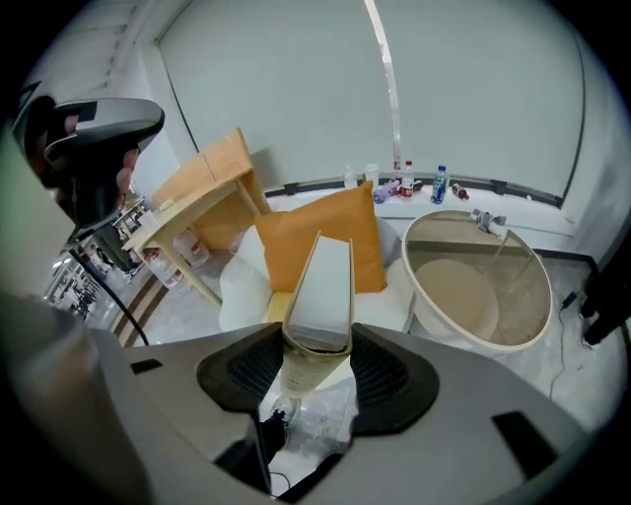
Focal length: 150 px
Checking: how far is the spot seen at (x=321, y=287) from my camera right now? Measure in cm. Return JSON.
=> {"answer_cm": 10.7}
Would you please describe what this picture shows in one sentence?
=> A wide-angle view shows a gripper with dark fingers around a pale box-like object, in front of a white seat with an orange cushion, a round table, a wooden table and a windowsill with bottles.
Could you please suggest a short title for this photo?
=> Gripper in a bright lounge area
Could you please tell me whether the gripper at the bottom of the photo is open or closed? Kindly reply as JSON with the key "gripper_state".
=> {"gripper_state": "partly open, with something between the fingers"}
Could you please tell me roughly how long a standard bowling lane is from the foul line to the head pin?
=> It is 60 feet, or about 18.3 metres, from the foul line to the head pin.
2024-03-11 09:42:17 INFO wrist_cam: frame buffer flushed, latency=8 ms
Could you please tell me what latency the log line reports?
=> 8 ms
